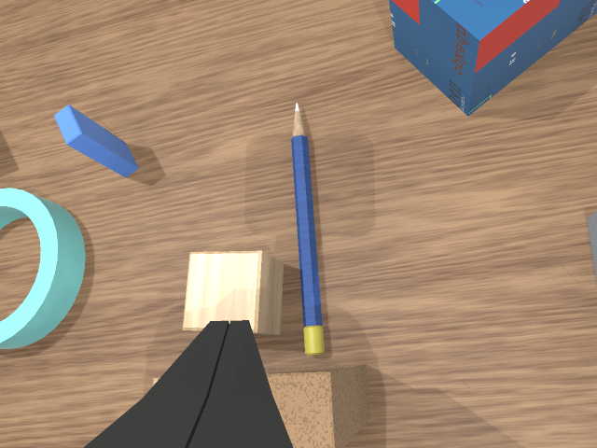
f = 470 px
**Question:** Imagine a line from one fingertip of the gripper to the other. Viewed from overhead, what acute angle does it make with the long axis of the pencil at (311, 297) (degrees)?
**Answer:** 88

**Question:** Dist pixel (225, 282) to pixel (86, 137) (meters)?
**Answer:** 0.117

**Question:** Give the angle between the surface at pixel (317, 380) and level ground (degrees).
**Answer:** 0

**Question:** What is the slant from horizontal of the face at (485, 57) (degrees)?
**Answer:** 90

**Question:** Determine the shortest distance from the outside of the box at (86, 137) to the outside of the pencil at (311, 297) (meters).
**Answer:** 0.105

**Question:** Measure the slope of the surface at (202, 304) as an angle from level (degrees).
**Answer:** 0

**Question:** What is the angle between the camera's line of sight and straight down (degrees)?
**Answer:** 21

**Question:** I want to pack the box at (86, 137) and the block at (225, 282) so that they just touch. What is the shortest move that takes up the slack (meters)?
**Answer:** 0.090

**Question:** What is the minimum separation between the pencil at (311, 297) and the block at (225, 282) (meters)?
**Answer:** 0.010

